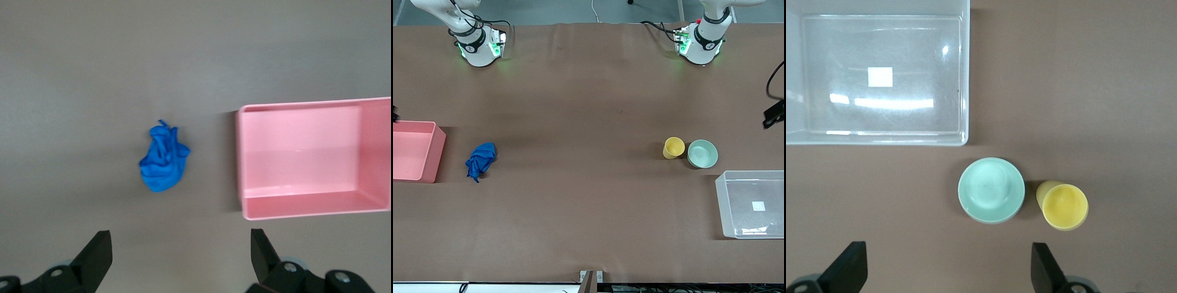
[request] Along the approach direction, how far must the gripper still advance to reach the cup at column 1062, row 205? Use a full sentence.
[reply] Counting only the direction the gripper points, the cup at column 1062, row 205 is ahead of the jaw tips by 34.1 cm.
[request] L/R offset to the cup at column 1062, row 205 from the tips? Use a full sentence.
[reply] The lateral offset of the cup at column 1062, row 205 from the gripper fingertips is 18.5 cm to the right.
